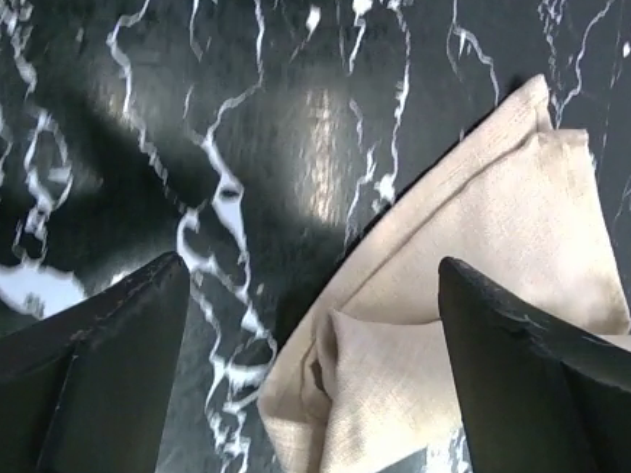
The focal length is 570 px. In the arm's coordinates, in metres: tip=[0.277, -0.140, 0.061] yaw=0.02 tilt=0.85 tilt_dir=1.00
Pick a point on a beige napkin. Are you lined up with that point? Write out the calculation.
Beige napkin: at (356, 395)
Going straight down, the gripper lands at: (235, 228)
Offset right in the image ~ 0.033 m
Offset up in the image ~ -0.059 m
Image right, in the arm's axes = (cos(yaw), sin(yaw)) = (cos(0.02), sin(0.02)) = (1.000, 0.020)
Image up, in the arm's axes = (-sin(yaw), cos(yaw)) = (-0.020, 1.000)
Move = offset right * image right + offset up * image up = 0.033 * (1.000, 0.020) + (-0.059) * (-0.020, 1.000) = (0.034, -0.058) m
Target = tip + move = (0.277, -0.140) + (0.034, -0.058) = (0.311, -0.198) m
Distance to move = sqrt(0.034**2 + (-0.058)**2) = 0.067 m
Lined up (within 0.02 m)? 0.067 >= 0.02, so no
